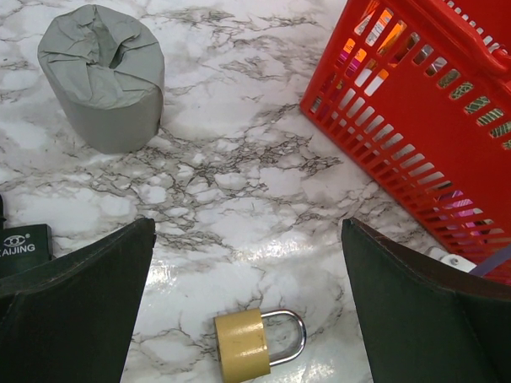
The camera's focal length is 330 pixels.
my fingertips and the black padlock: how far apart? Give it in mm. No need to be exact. 270 mm
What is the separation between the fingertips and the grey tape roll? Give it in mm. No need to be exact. 221 mm
